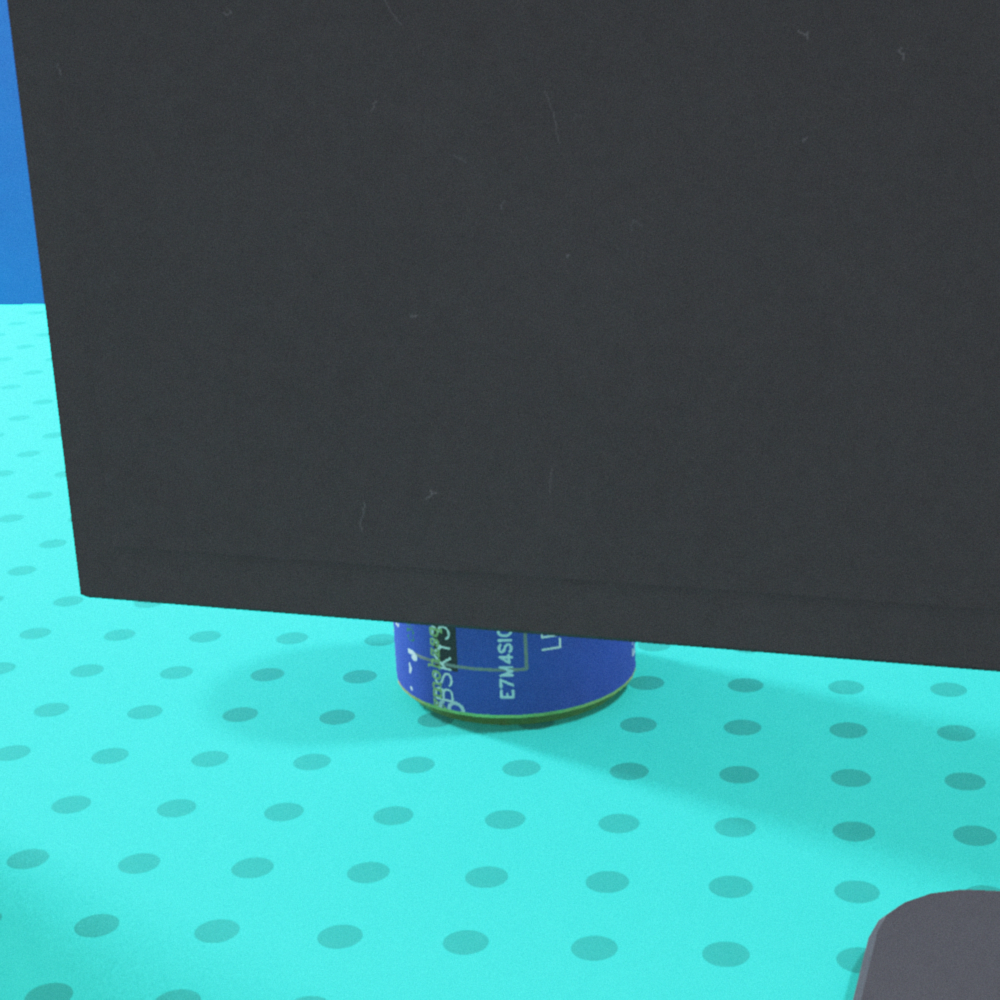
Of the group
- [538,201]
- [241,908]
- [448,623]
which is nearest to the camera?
[538,201]

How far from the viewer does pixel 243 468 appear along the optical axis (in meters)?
0.347

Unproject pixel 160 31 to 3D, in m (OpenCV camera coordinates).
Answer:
(-0.060, -0.082, 0.324)

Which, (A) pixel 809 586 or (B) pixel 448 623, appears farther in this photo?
(B) pixel 448 623

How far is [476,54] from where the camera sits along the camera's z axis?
308 millimetres

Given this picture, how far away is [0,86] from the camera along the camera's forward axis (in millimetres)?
1123

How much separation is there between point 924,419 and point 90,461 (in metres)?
0.159

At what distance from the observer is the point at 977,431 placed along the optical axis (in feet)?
0.989

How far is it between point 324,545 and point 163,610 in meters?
0.309

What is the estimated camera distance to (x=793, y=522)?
0.316m

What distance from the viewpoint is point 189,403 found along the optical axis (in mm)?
346

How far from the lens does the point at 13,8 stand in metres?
0.332

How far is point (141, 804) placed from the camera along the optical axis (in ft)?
1.649

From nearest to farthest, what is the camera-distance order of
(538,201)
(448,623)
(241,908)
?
(538,201), (448,623), (241,908)

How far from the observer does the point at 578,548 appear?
33.0cm

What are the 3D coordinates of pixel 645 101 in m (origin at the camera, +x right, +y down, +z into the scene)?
(0.024, -0.065, 0.302)

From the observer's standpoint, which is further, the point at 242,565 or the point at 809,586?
the point at 242,565

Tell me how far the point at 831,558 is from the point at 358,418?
3.49 inches

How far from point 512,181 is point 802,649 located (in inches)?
3.77

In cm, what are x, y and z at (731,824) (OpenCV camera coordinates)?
(6.0, 8.4, 47.7)

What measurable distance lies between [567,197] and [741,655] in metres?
0.296

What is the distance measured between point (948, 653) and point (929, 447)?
0.037 m
